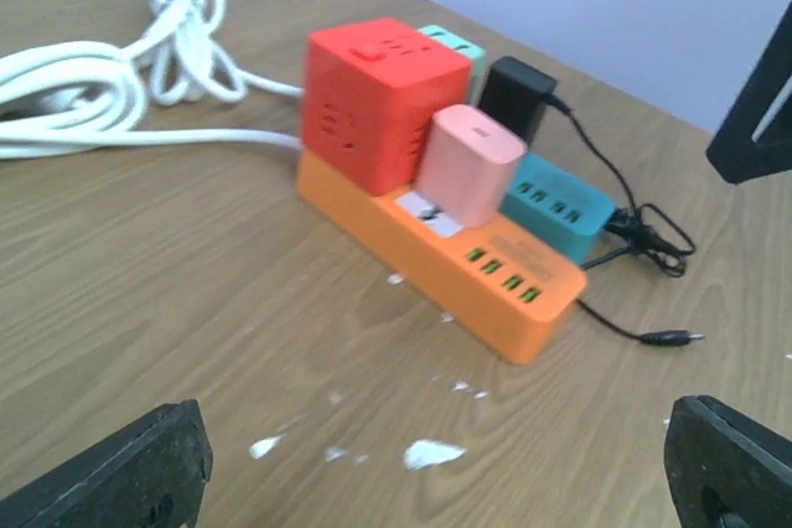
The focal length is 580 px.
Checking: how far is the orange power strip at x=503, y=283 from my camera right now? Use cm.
25.7 centimeters

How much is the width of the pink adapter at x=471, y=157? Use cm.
4.2 centimeters

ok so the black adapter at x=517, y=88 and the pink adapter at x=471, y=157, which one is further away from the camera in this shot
the black adapter

